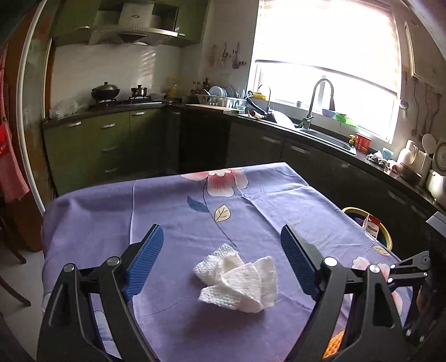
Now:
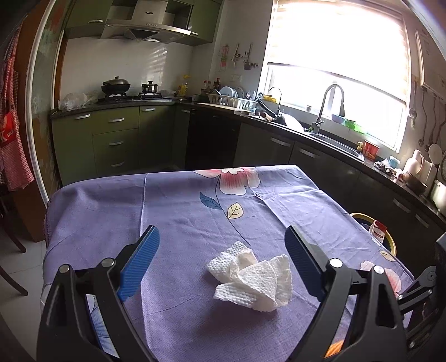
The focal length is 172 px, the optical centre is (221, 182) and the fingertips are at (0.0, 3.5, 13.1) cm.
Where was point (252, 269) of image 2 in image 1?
[236, 271]
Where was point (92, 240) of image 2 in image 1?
[86, 248]
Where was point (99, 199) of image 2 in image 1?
[91, 208]
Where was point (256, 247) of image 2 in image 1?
[243, 248]
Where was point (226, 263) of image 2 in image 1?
[212, 266]
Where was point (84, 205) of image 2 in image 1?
[77, 215]
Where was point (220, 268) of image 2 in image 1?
[206, 271]
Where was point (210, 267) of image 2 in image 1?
[197, 270]
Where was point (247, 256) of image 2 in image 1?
[232, 258]
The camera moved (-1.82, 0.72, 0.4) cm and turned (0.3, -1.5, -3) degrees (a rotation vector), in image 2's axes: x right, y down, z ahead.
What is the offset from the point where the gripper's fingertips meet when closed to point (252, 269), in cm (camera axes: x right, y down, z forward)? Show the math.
In image 1: (236, 271)
Lens distortion: too large to triangulate
Estimated depth ≈ 17.0 cm
Right of the camera ≈ 3.4 cm
Down from the camera ≈ 9.6 cm
From the fingertips = (right, down, depth) − fingertips = (3.4, 9.6, 17.0) − (0.0, 3.5, 13.1) = (3.4, 6.1, 3.9) cm
Between the fingers? no
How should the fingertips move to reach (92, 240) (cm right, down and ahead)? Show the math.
In image 1: (86, 248)
Lens distortion: too large to triangulate
Estimated depth ≈ 18.5 cm
Right of the camera ≈ -18.6 cm
Down from the camera ≈ 8.4 cm
From the fingertips = (right, down, depth) − fingertips = (-18.6, 8.4, 18.5) − (0.0, 3.5, 13.1) = (-18.6, 4.9, 5.4) cm
Between the fingers? no
